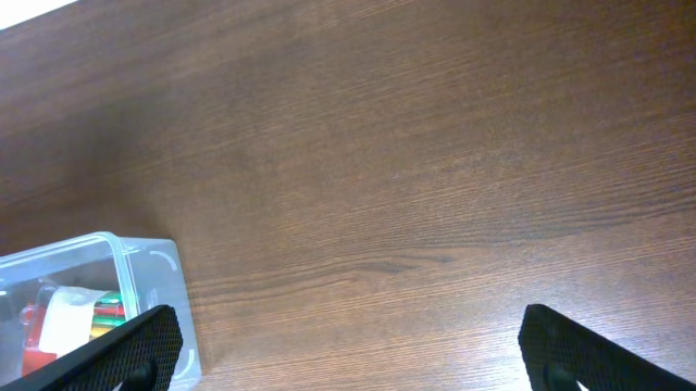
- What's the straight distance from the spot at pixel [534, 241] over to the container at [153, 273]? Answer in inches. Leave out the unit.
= 14.7
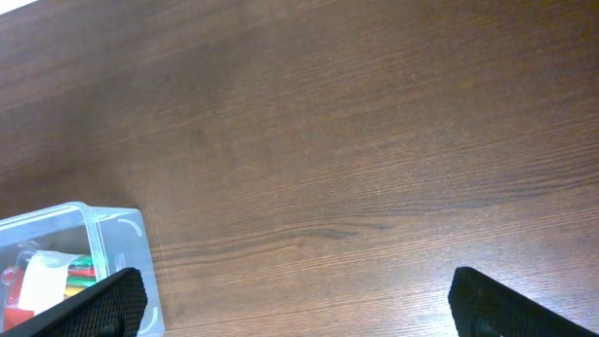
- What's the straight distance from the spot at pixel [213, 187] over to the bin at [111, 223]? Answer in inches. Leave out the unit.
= 4.6
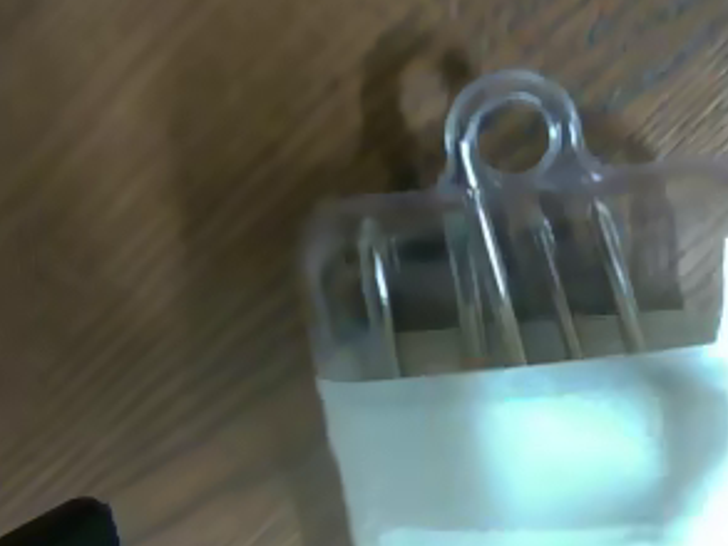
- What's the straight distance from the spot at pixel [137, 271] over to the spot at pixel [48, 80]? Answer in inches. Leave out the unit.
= 1.5
